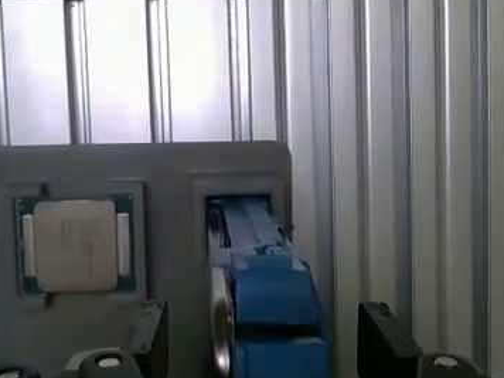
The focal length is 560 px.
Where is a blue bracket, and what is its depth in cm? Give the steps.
Location: (281, 354)
Edge pixels: (234, 333), (324, 322)
Span in pixels = sqrt((324 - 234)^2 + (333 - 322)^2) = 91 px
Real span ≈ 2.0 cm
Depth = focal length * real span / span in pixels = 560 * 2.0 / 91 = 12.3 cm
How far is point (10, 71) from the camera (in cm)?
26.0
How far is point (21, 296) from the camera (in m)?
0.254
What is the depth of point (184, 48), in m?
0.263
